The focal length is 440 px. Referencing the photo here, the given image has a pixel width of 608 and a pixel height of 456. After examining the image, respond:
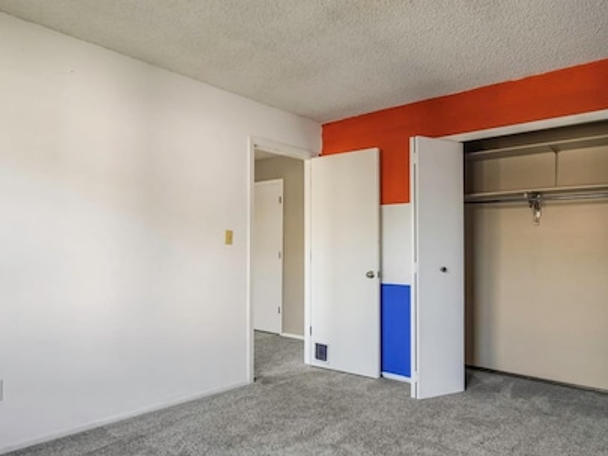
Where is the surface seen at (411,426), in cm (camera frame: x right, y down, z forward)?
(72, 132, 277)

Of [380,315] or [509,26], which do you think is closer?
[509,26]

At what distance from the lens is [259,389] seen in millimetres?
3626

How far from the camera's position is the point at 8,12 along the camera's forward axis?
107 inches

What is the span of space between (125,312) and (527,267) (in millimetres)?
3356

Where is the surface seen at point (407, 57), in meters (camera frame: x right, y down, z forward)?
(0.72, -1.17, 3.08)

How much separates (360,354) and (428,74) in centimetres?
249

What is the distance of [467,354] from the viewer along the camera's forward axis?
163 inches

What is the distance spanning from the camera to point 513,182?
396cm

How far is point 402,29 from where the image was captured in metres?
2.68

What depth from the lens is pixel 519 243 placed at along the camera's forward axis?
3893 millimetres

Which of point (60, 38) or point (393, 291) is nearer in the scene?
point (60, 38)

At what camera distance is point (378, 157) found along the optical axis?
4098 millimetres

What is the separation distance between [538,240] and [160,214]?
10.5 ft

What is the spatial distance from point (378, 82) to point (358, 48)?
617 millimetres

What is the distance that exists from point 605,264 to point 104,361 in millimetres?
3876

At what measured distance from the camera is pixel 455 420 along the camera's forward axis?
284 cm

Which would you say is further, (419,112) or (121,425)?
(419,112)

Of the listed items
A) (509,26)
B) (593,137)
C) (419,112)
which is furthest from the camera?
(419,112)

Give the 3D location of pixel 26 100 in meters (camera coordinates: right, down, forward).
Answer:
(-1.61, -0.73, 2.75)

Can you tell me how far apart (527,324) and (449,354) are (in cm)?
93

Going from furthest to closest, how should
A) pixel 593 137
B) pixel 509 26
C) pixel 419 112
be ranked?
pixel 419 112, pixel 593 137, pixel 509 26

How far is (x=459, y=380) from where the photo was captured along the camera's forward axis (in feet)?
11.4
